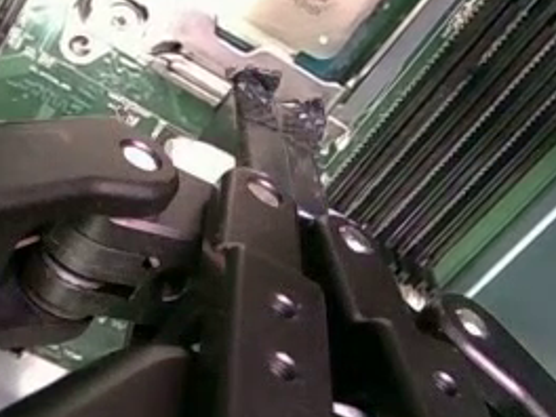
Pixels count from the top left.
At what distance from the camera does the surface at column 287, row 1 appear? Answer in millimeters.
Approx. 182 mm

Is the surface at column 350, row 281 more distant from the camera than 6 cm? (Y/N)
Y

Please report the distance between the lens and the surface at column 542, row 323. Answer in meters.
Approx. 0.202 m

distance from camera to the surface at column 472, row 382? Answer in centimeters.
Approx. 10.1 cm

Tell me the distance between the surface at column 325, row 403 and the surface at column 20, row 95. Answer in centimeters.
Approx. 14.3 cm

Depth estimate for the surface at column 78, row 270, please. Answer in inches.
Approx. 4.2 in

